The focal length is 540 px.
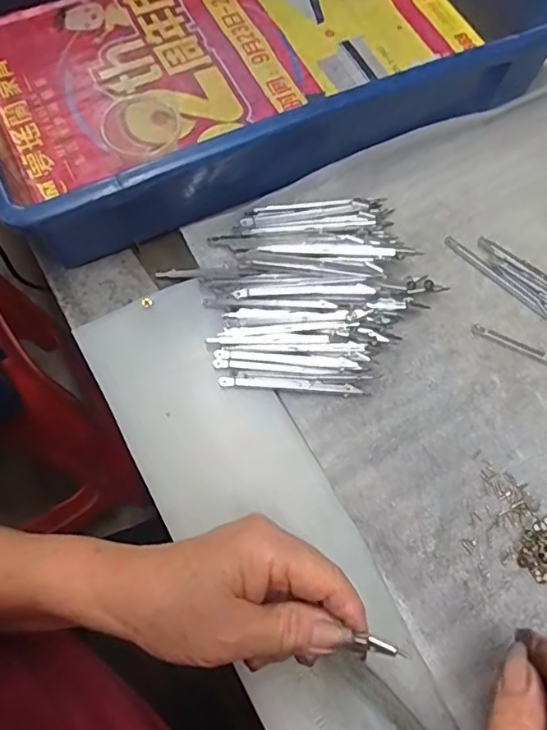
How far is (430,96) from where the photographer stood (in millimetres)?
377

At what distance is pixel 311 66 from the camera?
1.471 feet

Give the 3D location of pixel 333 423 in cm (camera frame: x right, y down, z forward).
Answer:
(3.9, 3.7, 34.0)

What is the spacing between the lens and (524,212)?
40.4cm

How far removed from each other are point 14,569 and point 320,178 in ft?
1.029

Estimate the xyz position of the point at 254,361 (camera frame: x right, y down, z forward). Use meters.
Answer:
(-0.011, -0.002, 0.344)

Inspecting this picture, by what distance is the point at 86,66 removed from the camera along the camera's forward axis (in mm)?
449

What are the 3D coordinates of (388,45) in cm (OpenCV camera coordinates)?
(9.9, -27.1, 45.6)

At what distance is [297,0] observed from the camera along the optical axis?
1.544 feet

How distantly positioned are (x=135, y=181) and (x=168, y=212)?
56 mm

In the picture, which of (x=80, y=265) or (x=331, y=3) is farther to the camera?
(x=331, y=3)

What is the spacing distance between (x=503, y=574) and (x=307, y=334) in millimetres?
184

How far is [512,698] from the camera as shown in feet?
0.725

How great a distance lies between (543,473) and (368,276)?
0.166 metres

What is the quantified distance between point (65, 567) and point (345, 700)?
15.7 centimetres

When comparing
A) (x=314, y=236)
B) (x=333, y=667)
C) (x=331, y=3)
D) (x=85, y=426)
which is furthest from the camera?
(x=85, y=426)

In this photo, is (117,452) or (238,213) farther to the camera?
(117,452)

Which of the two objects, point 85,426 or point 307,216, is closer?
point 307,216

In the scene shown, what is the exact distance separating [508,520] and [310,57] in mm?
389

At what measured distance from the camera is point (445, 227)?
39.8cm

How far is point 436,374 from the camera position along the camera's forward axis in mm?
353

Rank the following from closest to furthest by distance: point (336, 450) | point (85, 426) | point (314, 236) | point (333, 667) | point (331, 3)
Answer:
point (333, 667), point (336, 450), point (314, 236), point (331, 3), point (85, 426)

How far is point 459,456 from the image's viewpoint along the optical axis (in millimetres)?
333
